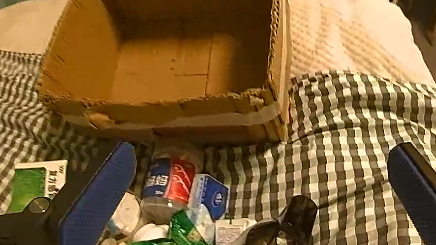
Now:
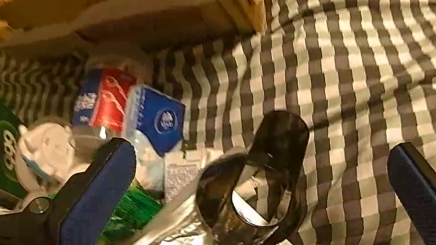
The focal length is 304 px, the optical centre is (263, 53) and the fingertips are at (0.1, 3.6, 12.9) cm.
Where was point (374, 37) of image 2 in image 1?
[362, 149]
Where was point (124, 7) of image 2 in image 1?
[200, 121]
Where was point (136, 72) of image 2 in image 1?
[193, 161]
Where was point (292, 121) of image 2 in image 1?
[305, 202]
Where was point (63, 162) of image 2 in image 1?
[131, 220]
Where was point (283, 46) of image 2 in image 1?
[300, 154]
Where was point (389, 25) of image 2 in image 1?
[374, 140]
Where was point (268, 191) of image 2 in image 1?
out of view
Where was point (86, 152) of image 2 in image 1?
[151, 214]
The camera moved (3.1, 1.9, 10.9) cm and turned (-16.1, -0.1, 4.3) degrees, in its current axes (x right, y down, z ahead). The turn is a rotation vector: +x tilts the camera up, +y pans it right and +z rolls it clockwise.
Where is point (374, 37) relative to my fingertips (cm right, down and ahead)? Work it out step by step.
Same point in image 1: (362, 149)
Lens distortion: too large to triangulate
Depth by eye ≈ 21.0 cm
Right of the camera ≈ 8.0 cm
Down from the camera ≈ -1.2 cm
Offset = (right, down, depth) - fingertips = (8.0, -1.2, 21.0) - (0.1, 3.6, 12.9) = (7.9, -4.8, 8.1) cm
Would the fingertips close on that exact spot? no
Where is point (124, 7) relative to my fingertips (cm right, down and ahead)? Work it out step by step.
Same point in image 1: (200, 121)
Lens distortion: too large to triangulate
Depth by eye ≈ 17.5 cm
Right of the camera ≈ -8.7 cm
Down from the camera ≈ -2.9 cm
Offset = (right, down, depth) - fingertips = (-8.7, -2.9, 17.5) - (0.1, 3.6, 12.9) = (-8.8, -6.5, 4.6) cm
Would the fingertips close on that exact spot? no
